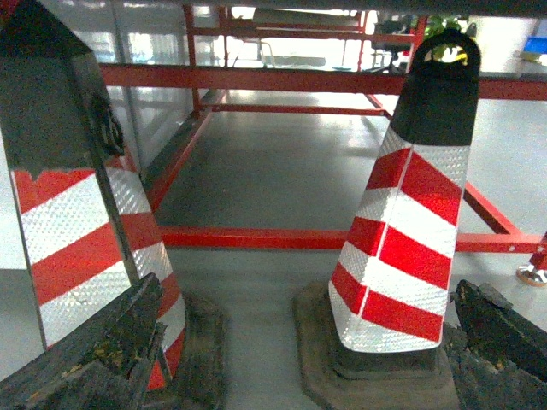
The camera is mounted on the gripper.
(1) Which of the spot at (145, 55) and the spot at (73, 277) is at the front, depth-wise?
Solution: spot at (73, 277)
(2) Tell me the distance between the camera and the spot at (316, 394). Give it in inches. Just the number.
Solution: 26.4
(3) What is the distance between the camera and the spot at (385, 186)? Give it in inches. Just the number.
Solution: 22.3
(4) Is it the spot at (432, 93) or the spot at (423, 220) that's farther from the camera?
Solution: spot at (423, 220)
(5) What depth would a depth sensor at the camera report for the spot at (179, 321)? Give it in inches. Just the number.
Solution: 26.0
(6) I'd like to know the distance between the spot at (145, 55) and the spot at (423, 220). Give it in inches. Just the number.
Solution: 48.5
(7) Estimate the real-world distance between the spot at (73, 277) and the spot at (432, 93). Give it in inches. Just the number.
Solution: 22.0
